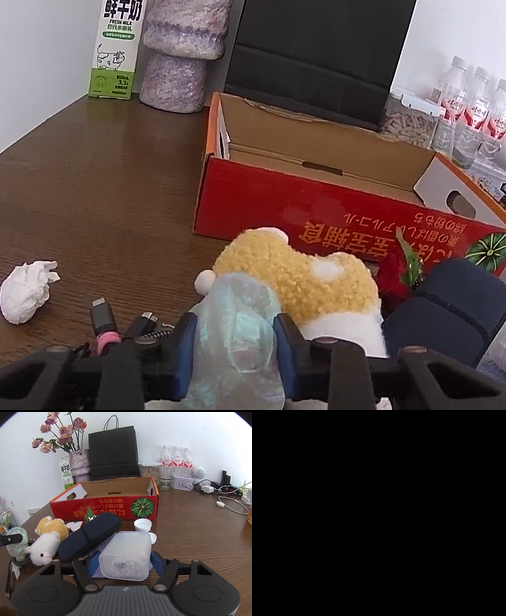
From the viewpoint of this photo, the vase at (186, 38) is 56.2 centimetres away.
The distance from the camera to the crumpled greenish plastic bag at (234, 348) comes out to 12.8 centimetres.
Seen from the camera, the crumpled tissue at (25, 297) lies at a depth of 19.5 centimetres.
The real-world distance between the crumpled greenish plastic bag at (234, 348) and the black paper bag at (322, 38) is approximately 55.1 centimetres.
